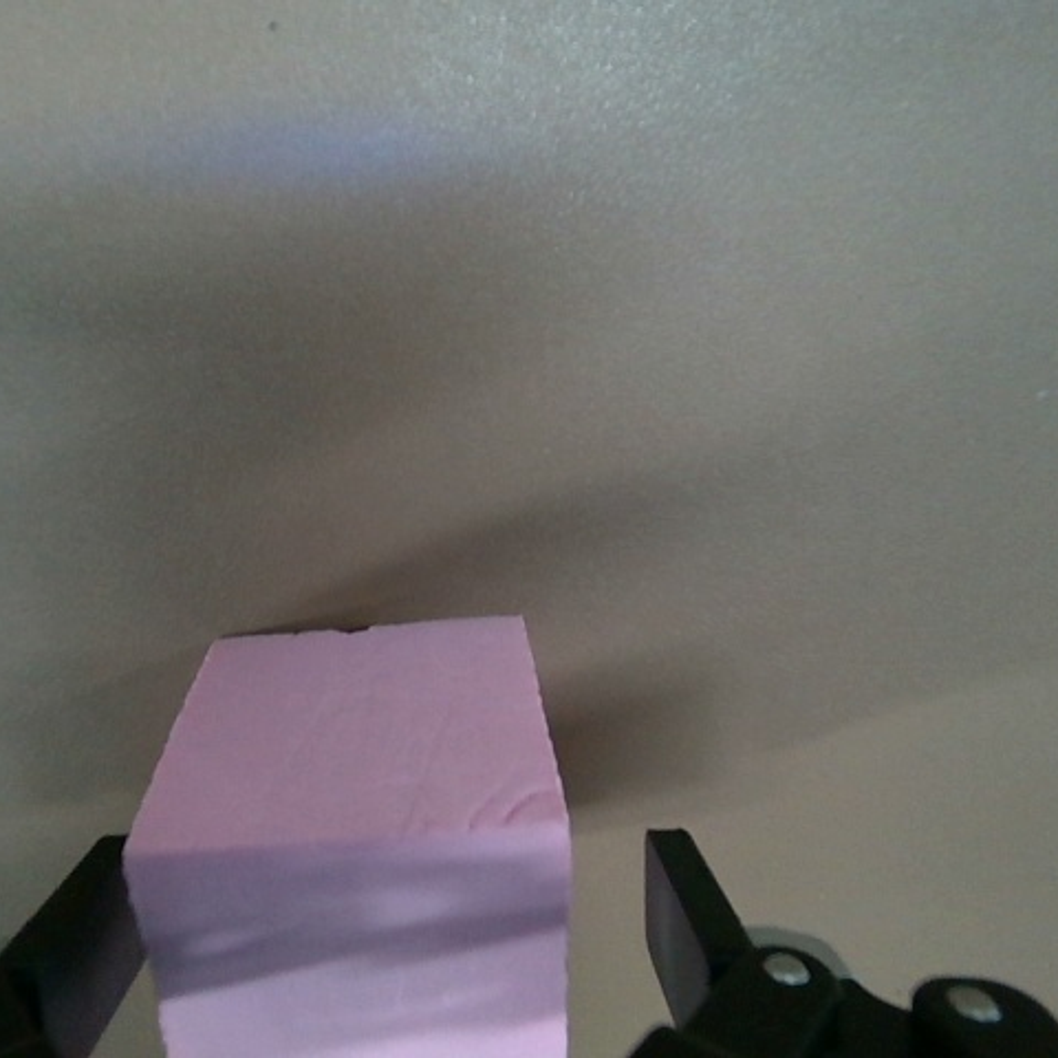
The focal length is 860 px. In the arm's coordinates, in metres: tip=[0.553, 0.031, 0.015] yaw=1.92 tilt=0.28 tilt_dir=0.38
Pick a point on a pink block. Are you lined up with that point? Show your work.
Pink block: pixel (349, 858)
Spot straight below the gripper: (399, 842)
Gap right in the picture ~ -0.004 m
Gap up in the picture ~ 0.035 m
Picture right, in the arm's axes = (cos(yaw), sin(yaw)) = (cos(1.92), sin(1.92)) = (-0.342, 0.940)
Picture up, in the arm's axes = (-sin(yaw), cos(yaw)) = (-0.940, -0.342)
Move = gap right * picture right + gap up * picture up = -0.004 * (-0.342, 0.940) + 0.035 * (-0.940, -0.342) = (-0.032, -0.016) m
Target = tip + move = (0.553, 0.031) + (-0.032, -0.016) = (0.521, 0.015) m
Distance to move = sqrt((-0.032)**2 + (-0.016)**2) = 0.036 m
Lined up (within 0.02 m)? 0.036 >= 0.02, so no
